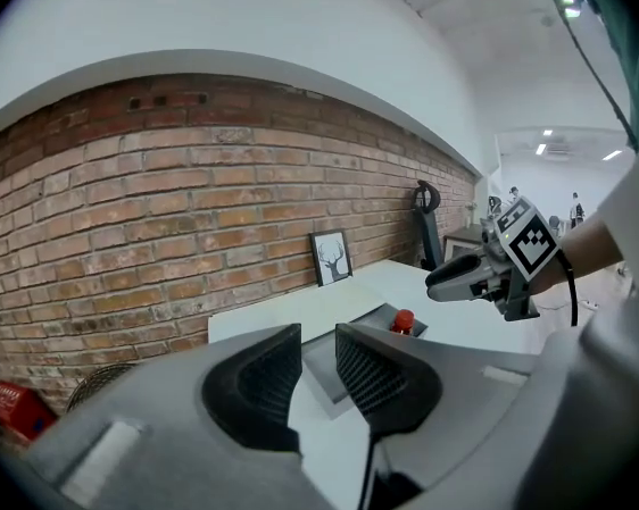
(1) Report the depth value at the spot at (198,232).
A. 75.5 cm
B. 11.3 cm
C. 40.1 cm
D. 21.3 cm
Solution: C
(2) Distance between the bottle at pixel (403,320) and the box at pixel (325,354) please
A. 8.8 cm
B. 17.1 cm
Solution: B
(3) Say the depth of the bottle at pixel (403,320).
A. 47.3 cm
B. 27.2 cm
Solution: B
(4) how far away is the spot at (379,374) from the camera in this shot
A. 0.8 cm
B. 3.5 cm
C. 1.7 cm
D. 7.3 cm
Solution: D
